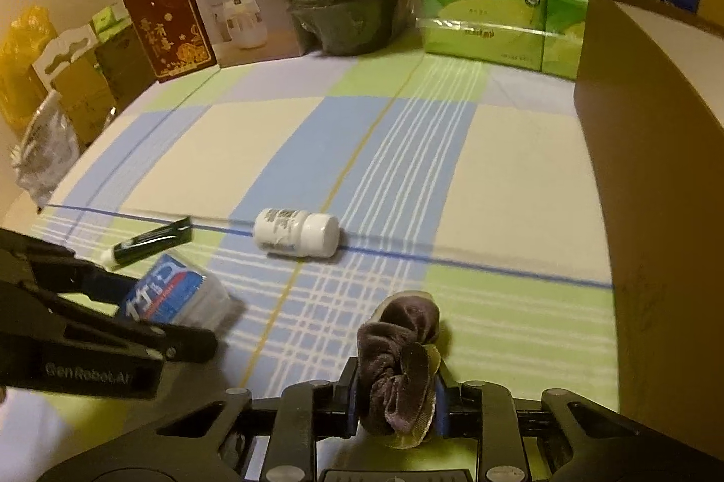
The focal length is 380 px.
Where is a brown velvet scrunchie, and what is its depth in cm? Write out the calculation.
Pixel: (399, 366)
Opposite edges: (357, 370), (438, 369)
Apparent size = sqrt((438 - 357)^2 + (370 - 369)^2) = 81 px
True size ≈ 2.8 cm
Distance = focal length * true size / apparent size = 380 * 2.8 / 81 = 13.1 cm
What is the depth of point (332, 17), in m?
0.332
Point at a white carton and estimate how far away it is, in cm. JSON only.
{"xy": [241, 6], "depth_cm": 34.6}
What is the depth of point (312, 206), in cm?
24.8
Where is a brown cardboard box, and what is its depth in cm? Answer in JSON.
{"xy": [662, 212], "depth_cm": 12.9}
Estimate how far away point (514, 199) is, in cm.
23.2
